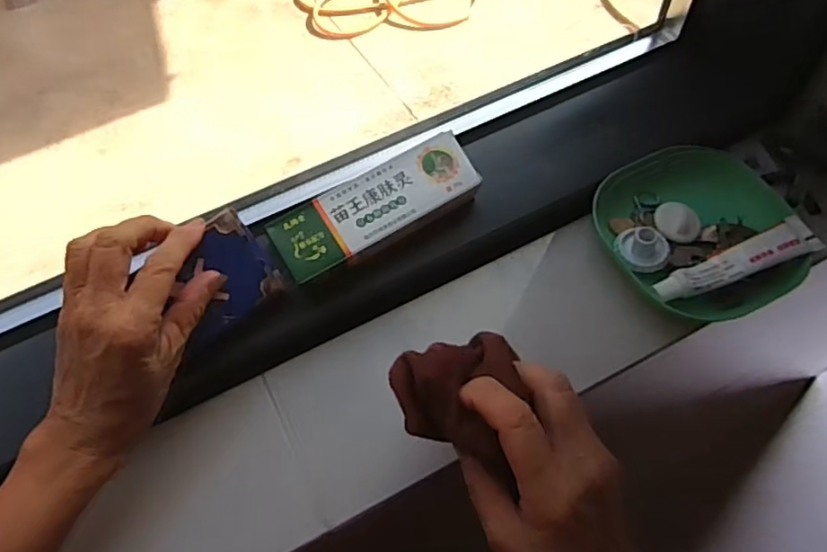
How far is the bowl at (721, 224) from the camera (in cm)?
43.0
